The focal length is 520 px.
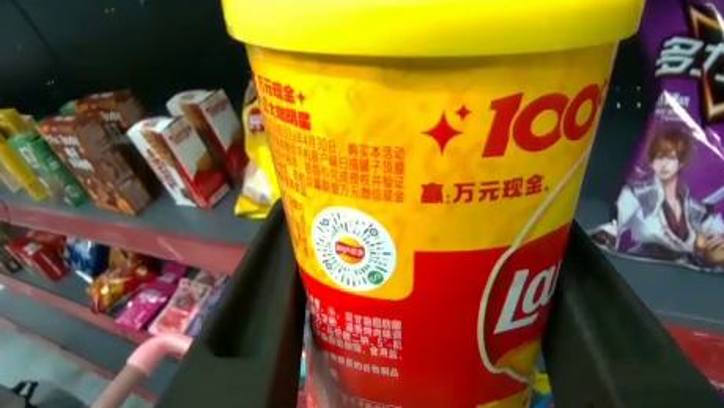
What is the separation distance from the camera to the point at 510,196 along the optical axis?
70mm

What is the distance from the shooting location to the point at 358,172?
0.227 ft

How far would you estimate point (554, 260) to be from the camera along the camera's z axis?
8.5cm

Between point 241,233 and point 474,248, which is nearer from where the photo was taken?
point 474,248

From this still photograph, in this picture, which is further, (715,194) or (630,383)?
(715,194)

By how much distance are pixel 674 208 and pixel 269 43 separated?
1.338 ft

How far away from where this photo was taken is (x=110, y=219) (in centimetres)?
90.6

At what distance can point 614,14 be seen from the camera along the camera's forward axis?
0.200 feet

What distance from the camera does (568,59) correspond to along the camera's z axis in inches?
2.45

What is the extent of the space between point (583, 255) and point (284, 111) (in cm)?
6.3

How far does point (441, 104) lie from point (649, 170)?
15.79 inches

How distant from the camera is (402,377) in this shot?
0.087 meters

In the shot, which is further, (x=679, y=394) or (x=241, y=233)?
(x=241, y=233)

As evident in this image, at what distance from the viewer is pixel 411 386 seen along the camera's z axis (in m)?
0.087

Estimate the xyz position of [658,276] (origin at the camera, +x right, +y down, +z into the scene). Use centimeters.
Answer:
(23.9, 5.8, 40.7)

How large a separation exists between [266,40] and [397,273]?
36 mm

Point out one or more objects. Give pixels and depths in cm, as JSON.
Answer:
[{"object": "yellow-lidded chip canister", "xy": [424, 169], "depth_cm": 6.7}]

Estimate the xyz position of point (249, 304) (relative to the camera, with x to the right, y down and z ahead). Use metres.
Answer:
(-0.019, 0.017, 0.088)
